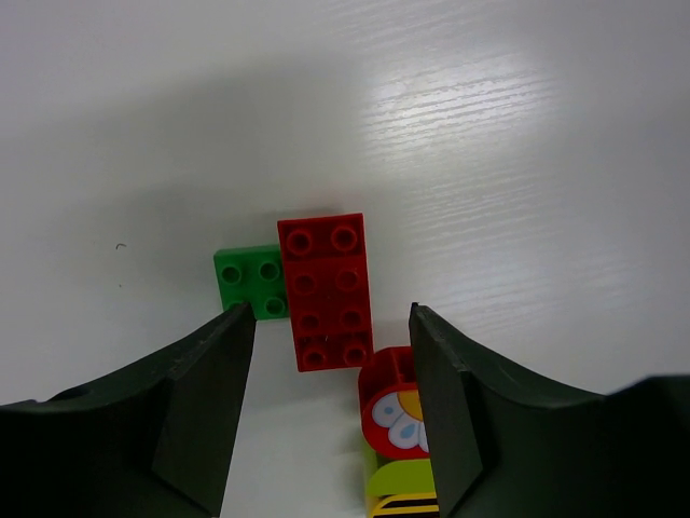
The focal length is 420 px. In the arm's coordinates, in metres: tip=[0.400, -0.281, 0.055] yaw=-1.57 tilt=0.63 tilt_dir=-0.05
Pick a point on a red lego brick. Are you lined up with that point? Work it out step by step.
Red lego brick: pixel (321, 248)
Spot straight below the gripper: (330, 299)
Error right in the picture ≈ -0.002 m
Error up in the picture ≈ 0.020 m
Picture right, in the arm's axes = (cos(yaw), sin(yaw)) = (cos(-1.57), sin(-1.57)) = (0.001, -1.000)
Picture up, in the arm's axes = (-sin(yaw), cos(yaw)) = (1.000, 0.001)
Move = error right × picture right + error up × picture up = -0.002 × (0.001, -1.000) + 0.020 × (1.000, 0.001) = (0.020, 0.002) m
Target = tip + move = (0.400, -0.281) + (0.020, 0.002) = (0.420, -0.279) m
Distance to move = √(0.020² + 0.002²) = 0.02010 m
Lined up (within 0.02 m)? 0.02010 ≥ 0.02, so no
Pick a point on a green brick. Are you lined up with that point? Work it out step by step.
Green brick: pixel (248, 272)
Spot straight below the gripper: (330, 299)
Error right in the picture ≈ -0.034 m
Error up in the picture ≈ 0.006 m
Picture right, in the arm's axes = (cos(yaw), sin(yaw)) = (cos(-1.57), sin(-1.57)) = (0.001, -1.000)
Picture up, in the arm's axes = (-sin(yaw), cos(yaw)) = (1.000, 0.001)
Move = error right × picture right + error up × picture up = -0.034 × (0.001, -1.000) + 0.006 × (1.000, 0.001) = (0.006, 0.034) m
Target = tip + move = (0.400, -0.281) + (0.006, 0.034) = (0.406, -0.247) m
Distance to move = √(0.006² + 0.034²) = 0.035 m
Lined up (within 0.02 m)? 0.035 ≥ 0.02, so no
